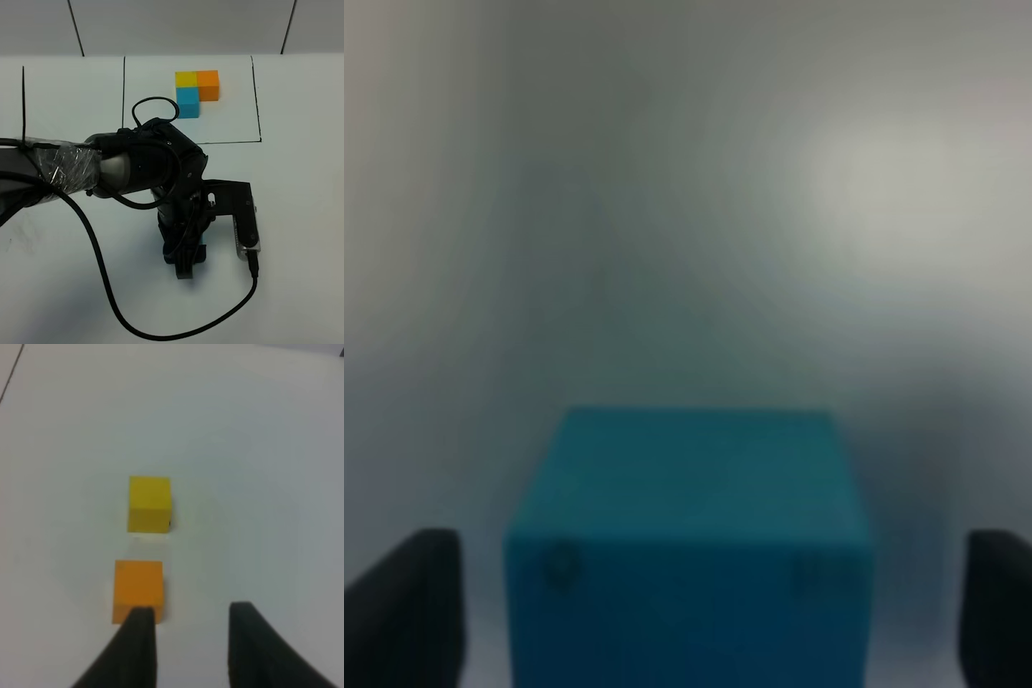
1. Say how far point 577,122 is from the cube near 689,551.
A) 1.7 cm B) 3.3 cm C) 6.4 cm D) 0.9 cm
C
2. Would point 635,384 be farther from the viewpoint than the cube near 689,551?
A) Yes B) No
A
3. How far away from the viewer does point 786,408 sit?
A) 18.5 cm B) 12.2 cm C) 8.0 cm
B
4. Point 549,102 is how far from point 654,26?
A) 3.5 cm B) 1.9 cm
B
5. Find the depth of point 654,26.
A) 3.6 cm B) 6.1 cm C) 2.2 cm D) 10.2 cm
D
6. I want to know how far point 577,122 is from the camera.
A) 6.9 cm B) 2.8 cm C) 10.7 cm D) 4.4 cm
C
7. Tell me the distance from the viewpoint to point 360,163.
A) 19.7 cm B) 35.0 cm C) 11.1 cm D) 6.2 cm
C
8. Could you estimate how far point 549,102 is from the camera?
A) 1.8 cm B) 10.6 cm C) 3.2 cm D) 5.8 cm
B
